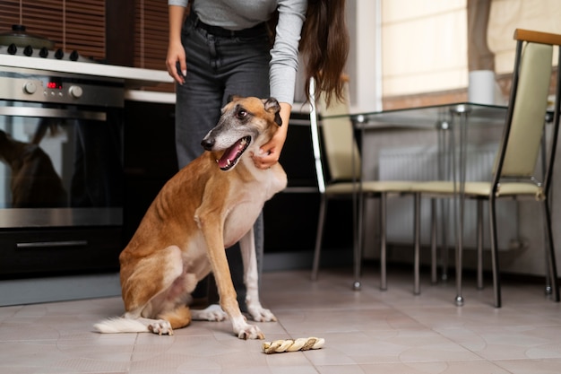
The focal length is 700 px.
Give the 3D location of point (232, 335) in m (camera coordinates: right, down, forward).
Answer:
(-0.16, 0.49, 2.32)

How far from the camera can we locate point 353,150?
11.8ft

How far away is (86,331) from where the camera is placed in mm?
2412

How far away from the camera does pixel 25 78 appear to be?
302 cm

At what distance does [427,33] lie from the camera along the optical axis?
14.5 feet

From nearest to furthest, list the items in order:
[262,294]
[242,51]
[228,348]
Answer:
[228,348] → [242,51] → [262,294]

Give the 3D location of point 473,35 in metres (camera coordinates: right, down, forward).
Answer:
(1.14, -0.89, 4.12)

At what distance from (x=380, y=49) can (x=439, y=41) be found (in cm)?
53

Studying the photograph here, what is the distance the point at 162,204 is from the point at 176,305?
364 millimetres

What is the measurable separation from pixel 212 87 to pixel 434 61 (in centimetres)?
213

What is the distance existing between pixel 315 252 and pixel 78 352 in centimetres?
221

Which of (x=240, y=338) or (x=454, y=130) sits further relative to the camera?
(x=454, y=130)

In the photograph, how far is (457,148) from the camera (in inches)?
159

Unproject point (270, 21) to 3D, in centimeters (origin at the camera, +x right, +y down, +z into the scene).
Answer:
(-4, -62, 265)

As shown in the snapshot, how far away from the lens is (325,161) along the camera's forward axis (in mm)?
4457

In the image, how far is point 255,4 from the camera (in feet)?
8.13

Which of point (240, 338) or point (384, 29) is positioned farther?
point (384, 29)

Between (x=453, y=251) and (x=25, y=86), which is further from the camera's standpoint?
(x=453, y=251)

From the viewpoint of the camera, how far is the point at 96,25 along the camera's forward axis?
11.8ft

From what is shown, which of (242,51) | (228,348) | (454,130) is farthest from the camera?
(454,130)

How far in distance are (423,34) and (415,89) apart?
13.7 inches

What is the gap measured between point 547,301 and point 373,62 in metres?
2.22

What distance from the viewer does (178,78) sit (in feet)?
8.55
